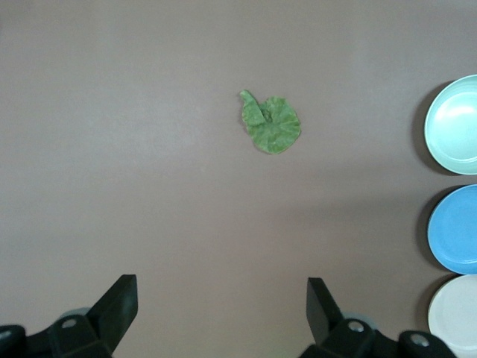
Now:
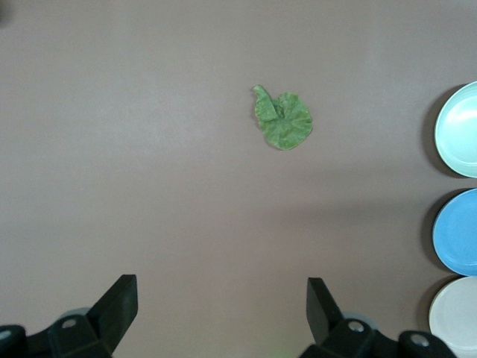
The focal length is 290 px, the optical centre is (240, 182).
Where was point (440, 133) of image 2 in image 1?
[430, 130]
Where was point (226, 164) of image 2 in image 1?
[216, 170]
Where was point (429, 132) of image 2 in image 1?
[419, 130]
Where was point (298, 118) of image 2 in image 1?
[286, 122]
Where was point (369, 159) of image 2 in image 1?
[359, 159]
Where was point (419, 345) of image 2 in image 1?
on the gripper
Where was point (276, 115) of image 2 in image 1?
[263, 120]
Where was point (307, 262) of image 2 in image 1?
[302, 266]
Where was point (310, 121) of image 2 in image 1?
[298, 124]
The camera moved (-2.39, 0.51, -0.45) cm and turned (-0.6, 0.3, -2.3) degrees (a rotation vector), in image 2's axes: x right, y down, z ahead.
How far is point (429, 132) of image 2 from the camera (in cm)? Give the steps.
Match in image 1: (419, 130)
Lens distortion: small
Corrected for the turn = (419, 130) rotated by (0.6, -0.3, 2.3) degrees = (419, 134)
Shift in x = 419 - 429 = -10 px
Pixels from centre = 419 - 240 = 179 px
Depth = (focal length × move right - pixels from centre × move ahead) / shift = (290 × (-2.39) - 179 × (-0.45)) / (-10) = (-693.1 - (-80.55)) / (-10) = -612.55 / (-10) = 61.3 cm
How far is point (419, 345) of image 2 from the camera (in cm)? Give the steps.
Match in image 1: it moves with the camera, so can't triangulate
Depth ≈ 9.2 cm
